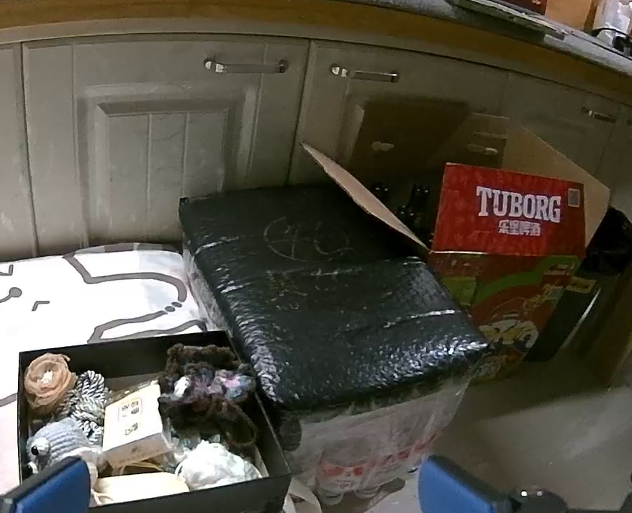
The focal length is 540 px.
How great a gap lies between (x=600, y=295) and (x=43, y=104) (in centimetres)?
93.8

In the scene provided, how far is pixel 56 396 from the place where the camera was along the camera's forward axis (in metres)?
0.40

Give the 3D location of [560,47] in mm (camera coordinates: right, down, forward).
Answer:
(398, -346, 759)

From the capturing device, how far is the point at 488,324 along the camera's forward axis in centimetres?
74.7

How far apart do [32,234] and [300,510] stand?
0.48 meters

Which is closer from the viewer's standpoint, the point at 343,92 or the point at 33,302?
the point at 33,302

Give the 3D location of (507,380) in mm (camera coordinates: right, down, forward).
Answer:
(334, 204, 870)

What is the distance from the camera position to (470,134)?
0.81 metres

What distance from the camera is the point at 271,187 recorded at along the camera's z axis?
71.8 cm

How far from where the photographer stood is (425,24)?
2.183 ft

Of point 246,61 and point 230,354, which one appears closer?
point 230,354

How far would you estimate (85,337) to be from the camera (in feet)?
1.78

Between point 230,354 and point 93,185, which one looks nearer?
point 230,354

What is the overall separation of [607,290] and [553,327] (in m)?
0.14

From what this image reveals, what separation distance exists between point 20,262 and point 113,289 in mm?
139

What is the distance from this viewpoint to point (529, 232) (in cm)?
67.8

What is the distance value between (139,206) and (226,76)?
205 mm

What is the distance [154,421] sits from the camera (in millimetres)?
389

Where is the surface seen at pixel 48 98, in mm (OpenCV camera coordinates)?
(-304, -194, 553)

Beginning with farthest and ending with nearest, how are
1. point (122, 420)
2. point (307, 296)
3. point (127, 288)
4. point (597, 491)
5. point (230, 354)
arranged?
point (597, 491), point (127, 288), point (307, 296), point (230, 354), point (122, 420)

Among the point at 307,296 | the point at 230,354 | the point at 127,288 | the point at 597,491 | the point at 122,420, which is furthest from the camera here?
the point at 597,491

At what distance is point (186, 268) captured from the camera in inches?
26.74

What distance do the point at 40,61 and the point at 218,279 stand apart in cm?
32.6
